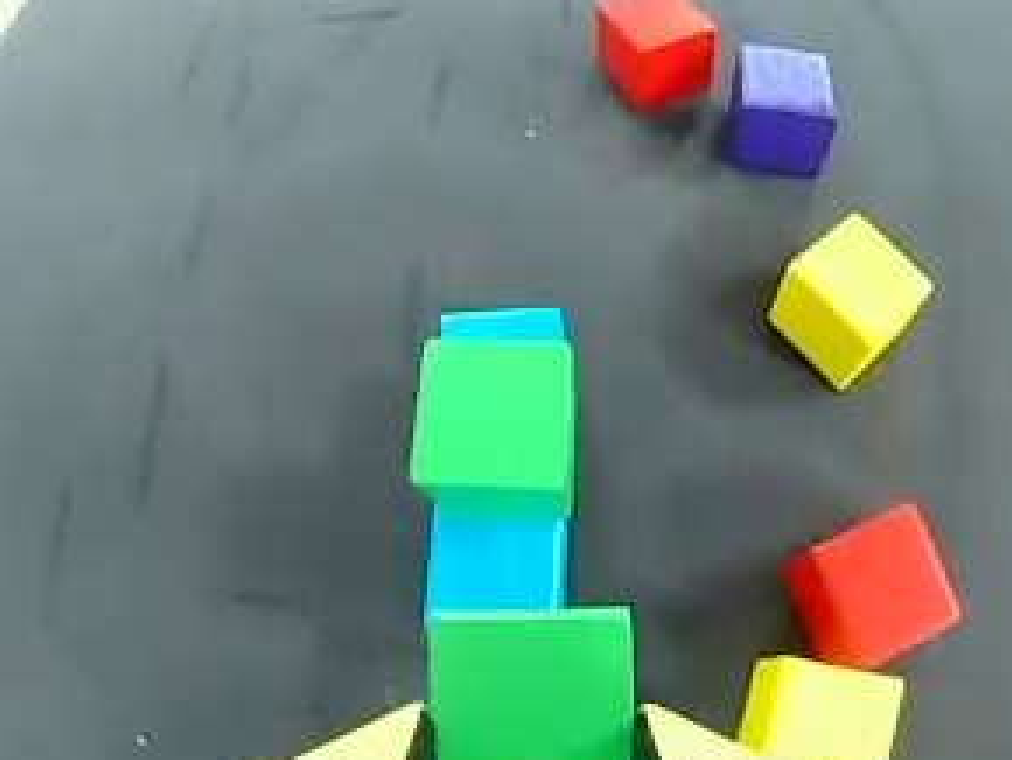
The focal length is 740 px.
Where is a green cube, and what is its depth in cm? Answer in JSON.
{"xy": [534, 695], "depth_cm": 10.9}
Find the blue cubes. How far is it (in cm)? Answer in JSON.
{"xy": [498, 565], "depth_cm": 16.1}
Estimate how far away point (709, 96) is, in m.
0.24
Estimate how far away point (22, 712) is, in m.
0.18
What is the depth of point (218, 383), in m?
0.22
